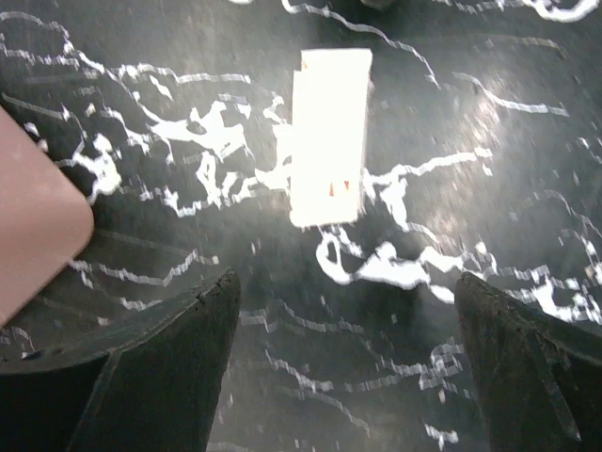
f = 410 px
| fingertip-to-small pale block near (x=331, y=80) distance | 7.9 centimetres |
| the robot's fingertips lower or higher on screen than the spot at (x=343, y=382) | higher |
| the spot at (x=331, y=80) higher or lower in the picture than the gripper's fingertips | higher |
